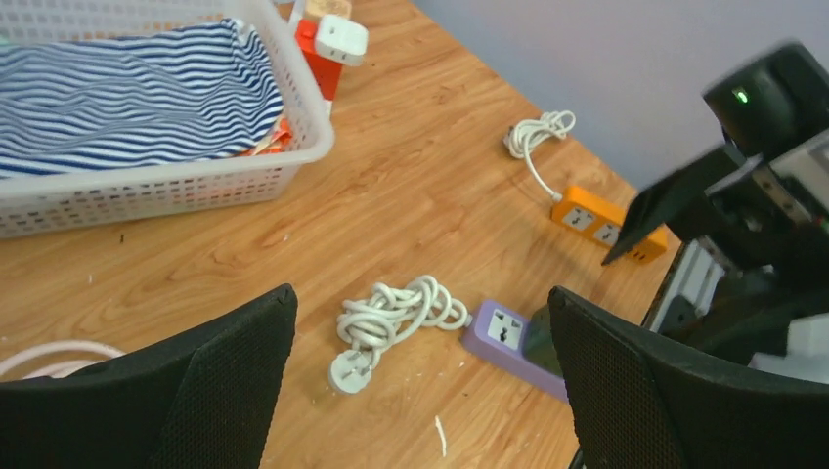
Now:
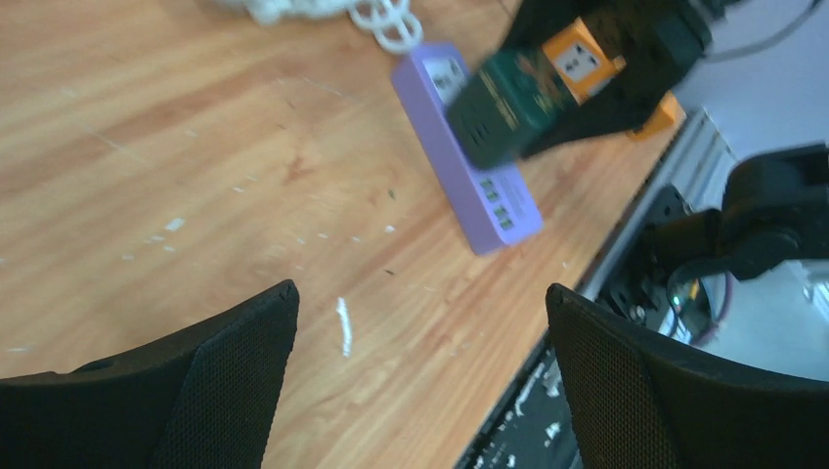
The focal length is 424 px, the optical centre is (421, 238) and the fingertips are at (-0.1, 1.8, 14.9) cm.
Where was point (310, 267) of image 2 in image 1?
[415, 396]
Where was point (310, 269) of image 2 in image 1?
[415, 398]
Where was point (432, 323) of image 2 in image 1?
[500, 429]
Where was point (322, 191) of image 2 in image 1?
[415, 345]
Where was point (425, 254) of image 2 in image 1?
[487, 380]
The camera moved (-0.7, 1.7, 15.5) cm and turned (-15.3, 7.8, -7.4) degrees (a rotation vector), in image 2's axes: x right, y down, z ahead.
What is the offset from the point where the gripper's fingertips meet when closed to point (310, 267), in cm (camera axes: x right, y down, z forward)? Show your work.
In image 1: (415, 396)
Lens distortion: small
Corrected for the turn = (415, 396) rotated by (15.3, -7.8, 7.4) degrees = (346, 272)
Disparity in x = 346 - 310 = 36 px
Pixels from centre = 346 - 421 = -75 px
Depth = (focal length × move right - pixels from centre × move ahead) / disparity = (424 × (-0.7) - (-75) × 15.5) / 36 = (-296.8 - (-1162.5)) / 36 = 865.7 / 36 = 24.0 cm
Right of the camera = (x - centre x) × depth / focal length = (310 - 421) × 24.0 / 424 = -6.3 cm
Down from the camera = (y - centre y) × depth / focal length = (267 - 238) × 24.0 / 424 = 1.6 cm
Offset = (right, down, depth) - fingertips = (-6.3, 1.6, 24.0) - (-0.1, 1.8, 14.9) = (-6.2, -0.2, 9.1) cm
Between the fingers? no
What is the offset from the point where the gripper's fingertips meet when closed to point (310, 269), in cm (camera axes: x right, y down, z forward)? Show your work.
In image 1: (415, 398)
Lens distortion: small
Corrected for the turn = (415, 398) rotated by (15.3, -7.8, 7.4) degrees = (346, 274)
Disparity in x = 346 - 310 = 36 px
Pixels from centre = 346 - 421 = -75 px
Depth = (focal length × move right - pixels from centre × move ahead) / disparity = (424 × (-0.7) - (-75) × 15.5) / 36 = (-296.8 - (-1162.5)) / 36 = 865.7 / 36 = 24.0 cm
Right of the camera = (x - centre x) × depth / focal length = (310 - 421) × 24.0 / 424 = -6.3 cm
Down from the camera = (y - centre y) × depth / focal length = (269 - 238) × 24.0 / 424 = 1.8 cm
Offset = (right, down, depth) - fingertips = (-6.3, 1.8, 24.0) - (-0.1, 1.8, 14.9) = (-6.2, 0.0, 9.1) cm
Between the fingers? no
